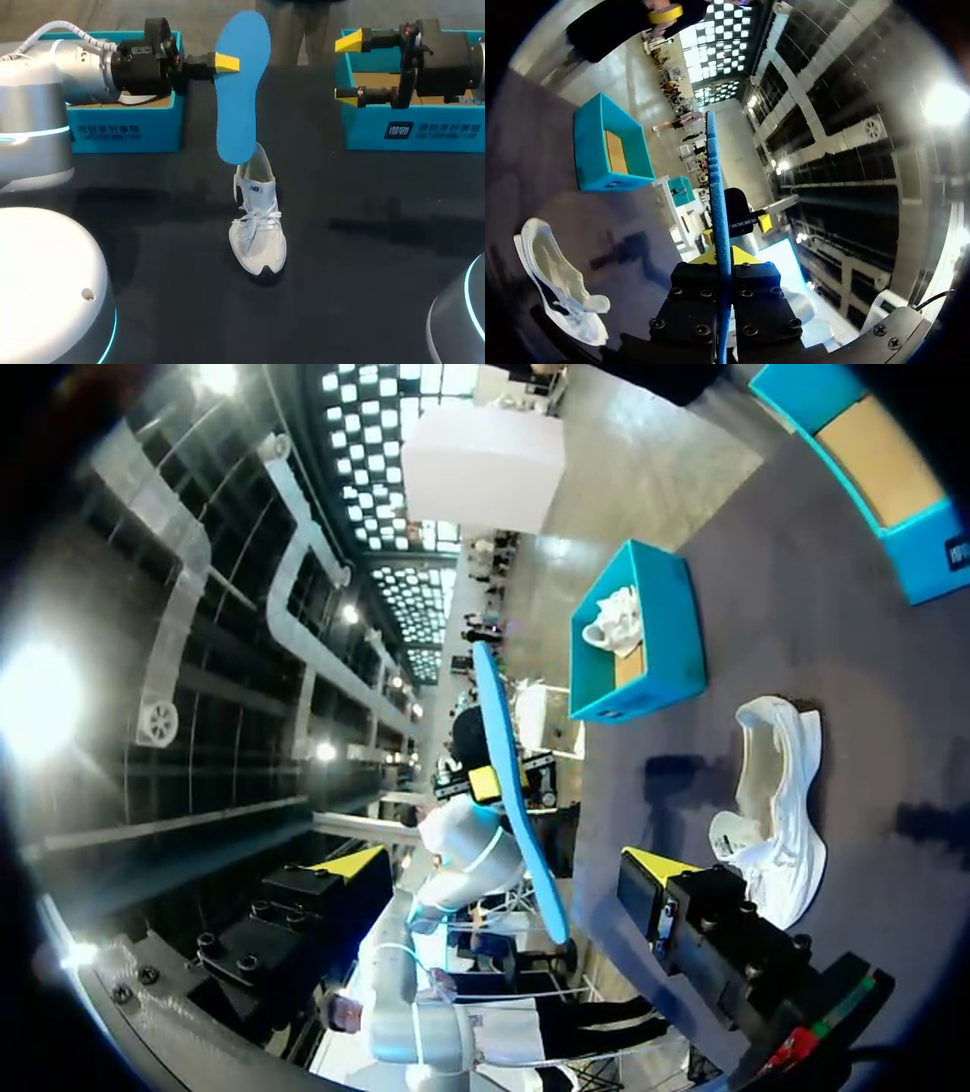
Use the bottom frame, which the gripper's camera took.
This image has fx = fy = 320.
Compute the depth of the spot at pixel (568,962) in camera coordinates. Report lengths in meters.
About 2.54 m
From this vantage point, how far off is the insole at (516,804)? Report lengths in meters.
About 0.23 m
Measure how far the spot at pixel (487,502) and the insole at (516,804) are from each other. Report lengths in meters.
About 6.30 m
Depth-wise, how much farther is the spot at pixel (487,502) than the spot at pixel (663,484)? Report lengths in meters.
About 3.17 m
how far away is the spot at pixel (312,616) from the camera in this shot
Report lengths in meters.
About 5.49 m
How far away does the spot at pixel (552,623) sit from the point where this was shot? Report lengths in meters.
About 4.34 m
